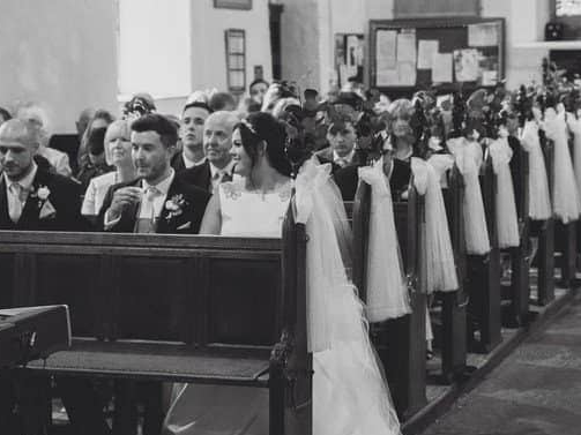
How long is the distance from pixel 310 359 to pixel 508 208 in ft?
10.4

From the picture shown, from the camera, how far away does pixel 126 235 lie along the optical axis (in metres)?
5.43

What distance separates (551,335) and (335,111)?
114 inches

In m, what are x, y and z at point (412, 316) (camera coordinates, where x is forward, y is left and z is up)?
(6.51, -0.54, -0.44)

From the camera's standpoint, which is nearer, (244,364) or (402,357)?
(244,364)

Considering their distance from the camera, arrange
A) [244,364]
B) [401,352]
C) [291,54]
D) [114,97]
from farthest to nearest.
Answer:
[291,54] > [114,97] > [401,352] > [244,364]

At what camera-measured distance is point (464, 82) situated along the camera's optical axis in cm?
1696

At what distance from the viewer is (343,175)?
22.9 ft

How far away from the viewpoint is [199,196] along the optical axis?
233 inches

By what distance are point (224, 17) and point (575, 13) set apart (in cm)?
555

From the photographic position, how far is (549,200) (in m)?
9.36

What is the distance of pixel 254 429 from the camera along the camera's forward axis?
5457 mm

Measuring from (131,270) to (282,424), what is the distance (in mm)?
913

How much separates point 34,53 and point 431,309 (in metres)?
3.68

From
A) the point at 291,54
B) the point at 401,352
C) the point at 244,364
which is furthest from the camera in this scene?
the point at 291,54

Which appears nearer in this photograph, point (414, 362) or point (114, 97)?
point (414, 362)

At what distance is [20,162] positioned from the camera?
5.97m

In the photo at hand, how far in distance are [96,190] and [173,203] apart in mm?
1114

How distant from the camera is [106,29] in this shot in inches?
453

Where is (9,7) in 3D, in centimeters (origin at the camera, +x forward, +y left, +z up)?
(1024, 200, 150)

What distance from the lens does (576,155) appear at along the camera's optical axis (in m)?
10.3

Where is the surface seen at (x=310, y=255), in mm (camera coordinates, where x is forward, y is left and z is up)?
(5037, -67, -132)

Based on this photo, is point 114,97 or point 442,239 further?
point 114,97
